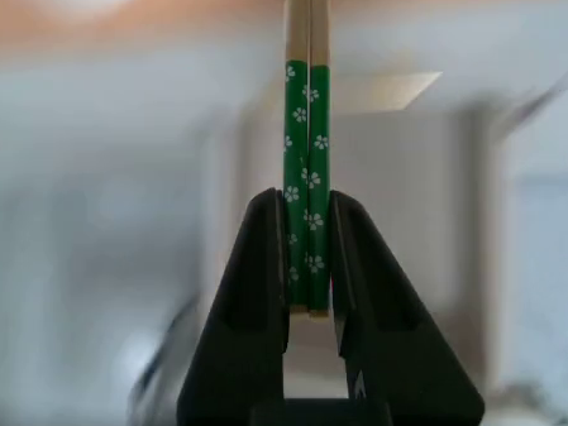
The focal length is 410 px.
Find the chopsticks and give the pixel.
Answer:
[301, 128]

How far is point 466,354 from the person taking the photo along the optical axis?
576 millimetres

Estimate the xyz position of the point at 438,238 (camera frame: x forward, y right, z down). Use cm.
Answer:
(60.3, 22.1, 3.7)

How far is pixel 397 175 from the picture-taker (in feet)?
2.029

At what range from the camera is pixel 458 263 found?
59.2 cm

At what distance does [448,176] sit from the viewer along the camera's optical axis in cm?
60.5

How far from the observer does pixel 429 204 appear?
0.611 metres

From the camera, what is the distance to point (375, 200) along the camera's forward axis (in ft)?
2.063

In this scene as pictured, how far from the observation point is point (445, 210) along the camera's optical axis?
0.604 metres

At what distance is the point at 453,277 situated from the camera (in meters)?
0.592
